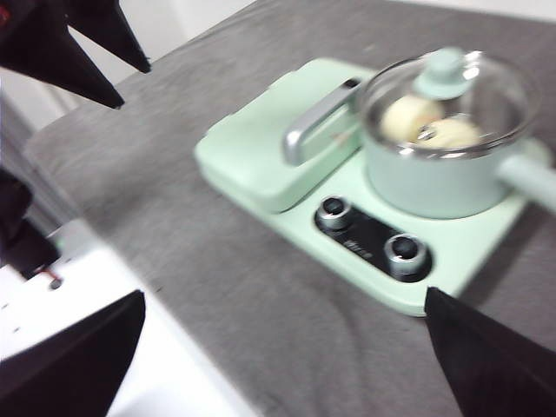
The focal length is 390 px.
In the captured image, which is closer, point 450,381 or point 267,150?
point 450,381

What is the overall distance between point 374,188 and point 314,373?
0.198 m

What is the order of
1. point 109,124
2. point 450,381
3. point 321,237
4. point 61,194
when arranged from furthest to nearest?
1. point 109,124
2. point 61,194
3. point 321,237
4. point 450,381

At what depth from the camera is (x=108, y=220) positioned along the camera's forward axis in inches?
22.78

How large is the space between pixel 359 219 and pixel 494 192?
128 mm

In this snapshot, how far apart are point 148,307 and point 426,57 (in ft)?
1.352

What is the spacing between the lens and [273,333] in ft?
1.332

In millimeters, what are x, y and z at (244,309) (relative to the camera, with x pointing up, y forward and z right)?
(-113, 431, -45)

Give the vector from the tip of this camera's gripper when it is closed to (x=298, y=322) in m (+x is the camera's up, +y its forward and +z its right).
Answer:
(-0.091, 0.284, 0.013)

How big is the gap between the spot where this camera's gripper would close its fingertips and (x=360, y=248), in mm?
273

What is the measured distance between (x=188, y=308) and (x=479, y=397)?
392 millimetres

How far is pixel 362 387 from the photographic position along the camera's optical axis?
35.4 centimetres

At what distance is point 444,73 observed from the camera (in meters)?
0.343

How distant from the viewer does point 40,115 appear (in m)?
1.408

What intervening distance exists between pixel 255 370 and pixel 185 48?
785 millimetres

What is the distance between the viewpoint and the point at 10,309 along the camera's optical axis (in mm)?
502

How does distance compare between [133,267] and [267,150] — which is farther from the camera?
[133,267]

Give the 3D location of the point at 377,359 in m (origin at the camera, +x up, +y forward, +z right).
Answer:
(-0.142, 0.367, 0.086)

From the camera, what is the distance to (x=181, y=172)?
61.8 centimetres

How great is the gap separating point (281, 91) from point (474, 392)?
0.503 metres

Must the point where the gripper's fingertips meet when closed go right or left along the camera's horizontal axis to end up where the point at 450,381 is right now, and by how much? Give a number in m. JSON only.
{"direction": "right", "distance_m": 0.044}

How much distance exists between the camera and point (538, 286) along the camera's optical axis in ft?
1.255

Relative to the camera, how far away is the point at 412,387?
345 millimetres

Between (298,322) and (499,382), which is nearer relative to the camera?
(499,382)

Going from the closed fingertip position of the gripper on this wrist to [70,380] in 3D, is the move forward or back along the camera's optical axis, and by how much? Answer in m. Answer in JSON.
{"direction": "back", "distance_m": 0.036}

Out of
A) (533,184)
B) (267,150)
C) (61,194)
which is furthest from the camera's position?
(61,194)

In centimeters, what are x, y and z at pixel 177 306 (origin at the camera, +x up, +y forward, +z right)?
(-11.4, 45.3, -12.4)
